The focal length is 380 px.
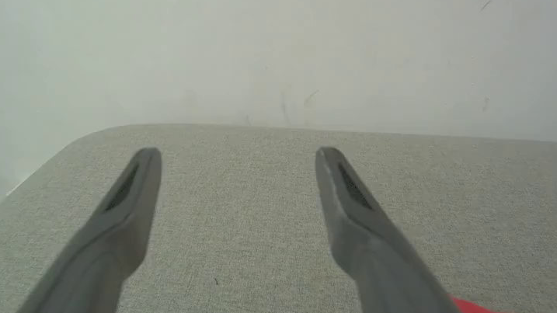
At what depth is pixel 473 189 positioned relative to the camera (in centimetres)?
33.0

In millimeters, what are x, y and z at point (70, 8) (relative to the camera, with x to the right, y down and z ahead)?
(-288, -202, 483)

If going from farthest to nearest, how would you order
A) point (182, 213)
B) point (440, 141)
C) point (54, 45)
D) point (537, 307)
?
point (54, 45), point (440, 141), point (182, 213), point (537, 307)

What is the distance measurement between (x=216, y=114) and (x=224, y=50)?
0.343 feet

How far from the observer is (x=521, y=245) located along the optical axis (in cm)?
27.2

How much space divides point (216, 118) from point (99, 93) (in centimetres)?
18.6

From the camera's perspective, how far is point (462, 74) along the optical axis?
484 mm

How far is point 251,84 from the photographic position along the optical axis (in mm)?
524

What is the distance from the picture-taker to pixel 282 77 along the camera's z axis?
1.679ft

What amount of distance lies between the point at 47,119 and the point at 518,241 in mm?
647

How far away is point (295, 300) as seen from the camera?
9.55 inches

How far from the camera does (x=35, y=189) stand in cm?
37.0

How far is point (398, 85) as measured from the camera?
501 millimetres

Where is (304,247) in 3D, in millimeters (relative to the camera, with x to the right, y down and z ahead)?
(18, 62, 278)

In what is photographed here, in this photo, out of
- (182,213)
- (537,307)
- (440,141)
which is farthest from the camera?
(440,141)

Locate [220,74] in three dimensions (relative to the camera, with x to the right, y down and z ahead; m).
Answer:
(-0.082, -0.115, 0.521)

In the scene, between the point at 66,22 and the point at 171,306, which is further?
the point at 66,22

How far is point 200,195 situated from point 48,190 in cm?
15.9

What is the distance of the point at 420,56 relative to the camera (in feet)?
1.558

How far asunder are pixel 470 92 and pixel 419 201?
0.253 m

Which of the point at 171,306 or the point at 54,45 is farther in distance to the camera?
the point at 54,45

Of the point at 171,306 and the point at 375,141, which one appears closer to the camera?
the point at 171,306

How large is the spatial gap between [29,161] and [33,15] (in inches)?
11.47
